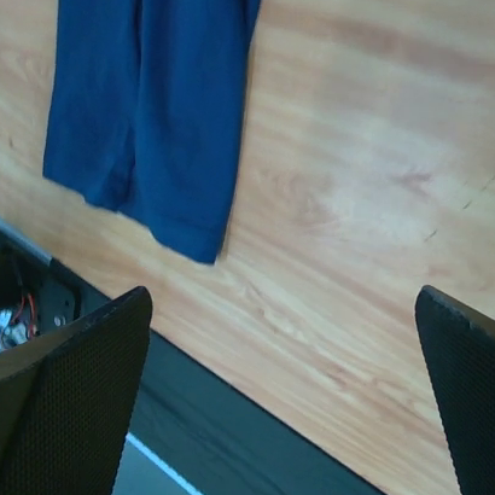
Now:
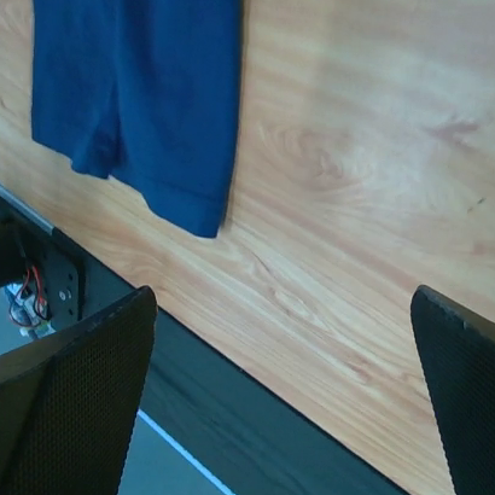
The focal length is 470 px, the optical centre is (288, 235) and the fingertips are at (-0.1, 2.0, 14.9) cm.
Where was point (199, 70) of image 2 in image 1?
[208, 125]
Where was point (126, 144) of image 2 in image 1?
[138, 184]
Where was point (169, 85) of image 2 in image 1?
[182, 134]
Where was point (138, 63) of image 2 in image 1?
[155, 117]
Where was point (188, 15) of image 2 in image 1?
[201, 81]
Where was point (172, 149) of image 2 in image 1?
[181, 188]
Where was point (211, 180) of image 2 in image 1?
[214, 215]
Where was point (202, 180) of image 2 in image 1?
[205, 215]
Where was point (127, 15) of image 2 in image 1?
[149, 78]
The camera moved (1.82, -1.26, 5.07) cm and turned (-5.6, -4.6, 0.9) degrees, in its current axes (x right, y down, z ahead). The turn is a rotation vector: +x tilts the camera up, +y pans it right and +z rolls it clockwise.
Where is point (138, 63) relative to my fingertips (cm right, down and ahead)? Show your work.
In image 1: (155, 117)
Lens distortion: small
Without the rotation = (155, 117) rotated by (5.6, 4.6, -0.9) degrees = (189, 71)
Parallax in x = 189 - 138 = 51 px
Pixels from centre = 189 - 288 = -99 px
Depth = (focal length · move right - pixels from centre · move ahead) / parallax = (470 · 1.82 - (-99) · 5.07) / 51 = (855.4 - (-501.93)) / 51 = 1357.33 / 51 = 26.6 cm
Right of the camera ≈ -8.6 cm
Down from the camera ≈ -9.9 cm
From the fingertips = (right, down, depth) - fingertips = (-8.6, -9.9, 26.6) - (-0.1, 2.0, 14.9) = (-8.5, -11.9, 11.7) cm
Is that point where the fingertips would close? no
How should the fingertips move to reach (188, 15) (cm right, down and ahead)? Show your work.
In image 1: (201, 81)
Lens distortion: small
Without the rotation = (201, 81) rotated by (5.6, 4.6, -0.9) degrees = (234, 32)
Parallax in x = 234 - 188 = 46 px
Pixels from centre = 234 - 288 = -54 px
Depth = (focal length · move right - pixels from centre · move ahead) / parallax = (470 · 1.82 - (-54) · 5.07) / 46 = (855.4 - (-273.78)) / 46 = 1129.18 / 46 = 24.5 cm
Right of the camera ≈ -5.2 cm
Down from the camera ≈ -11.7 cm
From the fingertips = (right, down, depth) - fingertips = (-5.2, -11.7, 24.5) - (-0.1, 2.0, 14.9) = (-5.1, -13.7, 9.6) cm
Is that point where the fingertips would close? no
